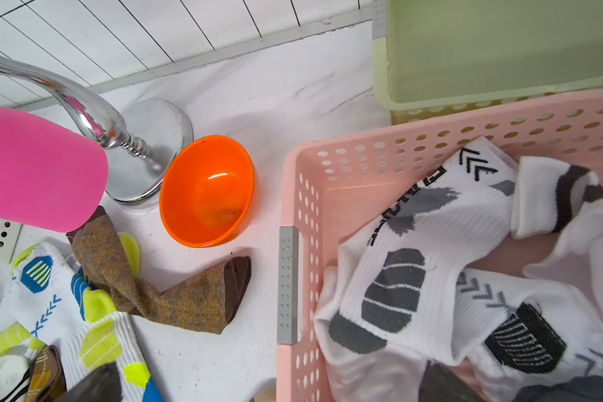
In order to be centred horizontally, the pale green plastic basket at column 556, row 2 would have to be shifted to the left.
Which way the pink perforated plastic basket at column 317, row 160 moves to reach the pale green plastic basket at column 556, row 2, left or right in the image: right.
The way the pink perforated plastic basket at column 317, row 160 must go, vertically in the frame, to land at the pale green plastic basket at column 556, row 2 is up.
